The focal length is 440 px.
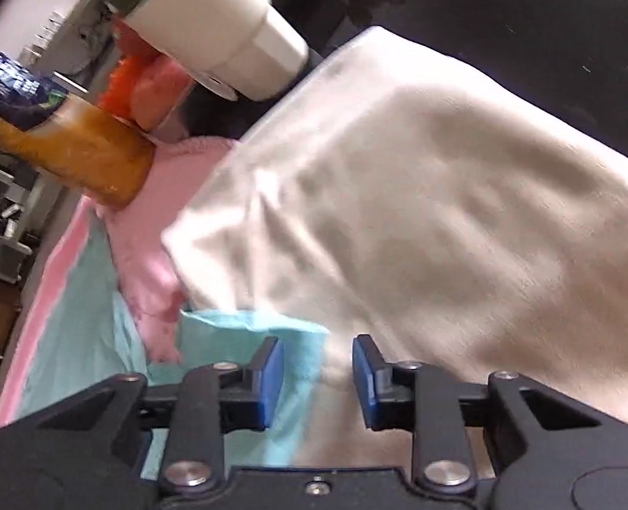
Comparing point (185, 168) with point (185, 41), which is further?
point (185, 168)

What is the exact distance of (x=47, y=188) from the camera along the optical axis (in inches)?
81.36

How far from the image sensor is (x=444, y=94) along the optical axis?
0.164 metres

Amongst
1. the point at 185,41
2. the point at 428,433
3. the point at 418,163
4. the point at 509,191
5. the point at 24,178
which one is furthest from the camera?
the point at 24,178

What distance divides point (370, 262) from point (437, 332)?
0.042m

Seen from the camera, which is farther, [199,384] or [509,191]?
[509,191]

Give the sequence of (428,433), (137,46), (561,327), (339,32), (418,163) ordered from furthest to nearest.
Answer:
(137,46)
(339,32)
(418,163)
(561,327)
(428,433)

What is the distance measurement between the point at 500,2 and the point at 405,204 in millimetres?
159

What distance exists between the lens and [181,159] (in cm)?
37.9

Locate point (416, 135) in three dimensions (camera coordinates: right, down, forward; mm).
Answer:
(41, -48, 171)

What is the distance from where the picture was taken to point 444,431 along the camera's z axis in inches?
2.67

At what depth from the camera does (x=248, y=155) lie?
26.2 centimetres

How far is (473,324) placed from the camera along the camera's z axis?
0.136m

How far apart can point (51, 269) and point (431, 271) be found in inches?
20.44

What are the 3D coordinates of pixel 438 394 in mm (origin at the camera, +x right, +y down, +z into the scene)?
(24, 27, 82)

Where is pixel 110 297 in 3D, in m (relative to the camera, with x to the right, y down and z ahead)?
(-0.187, 0.040, 0.378)

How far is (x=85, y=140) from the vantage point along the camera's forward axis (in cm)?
38.0

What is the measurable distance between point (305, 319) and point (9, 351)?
2.468m

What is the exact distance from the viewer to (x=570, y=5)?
18.4 cm

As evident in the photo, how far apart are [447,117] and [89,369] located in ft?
1.206

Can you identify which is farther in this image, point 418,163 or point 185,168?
point 185,168

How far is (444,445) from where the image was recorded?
6.4cm

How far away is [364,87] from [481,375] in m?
0.152
